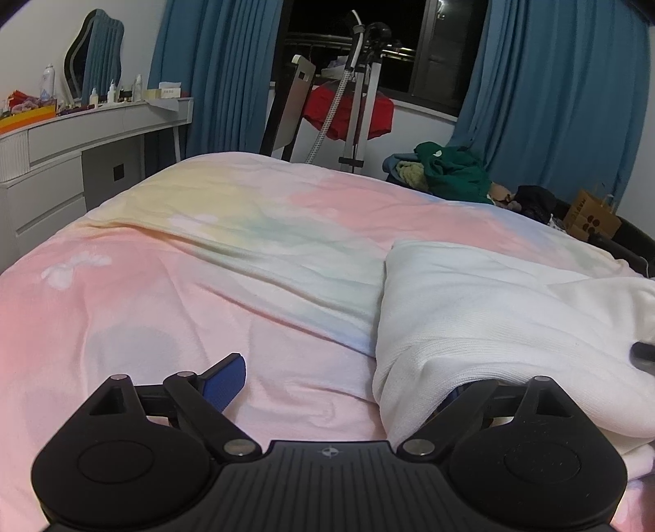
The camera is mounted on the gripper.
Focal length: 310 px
**Question:** What distance separates the garment steamer stand at x=356, y=94 from the camera?
**Answer:** ~106.4 cm

**Question:** Give me the range from the camera to the pastel bed cover at x=184, y=287.
**Answer:** ~22.1 cm

**Question:** Depth estimate for the paper bag at x=590, y=221, please.
**Answer:** ~128.3 cm

**Question:** Would you say the spot at x=501, y=79 lies more than 200 cm from where the camera is?
**Answer:** No

